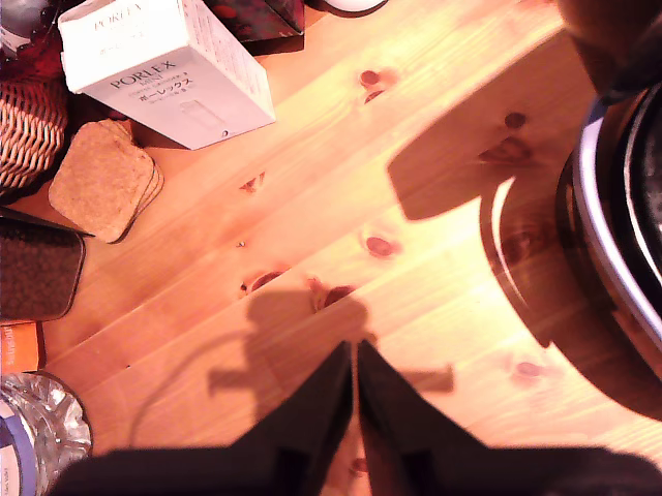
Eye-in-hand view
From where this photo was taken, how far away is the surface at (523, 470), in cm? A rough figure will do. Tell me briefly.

Measured from the camera, the surface at (523, 470) is 5 centimetres away.

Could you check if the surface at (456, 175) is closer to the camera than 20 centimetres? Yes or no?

No

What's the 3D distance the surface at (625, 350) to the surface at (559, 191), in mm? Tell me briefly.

The distance of the surface at (625, 350) from the surface at (559, 191) is about 87 millimetres.

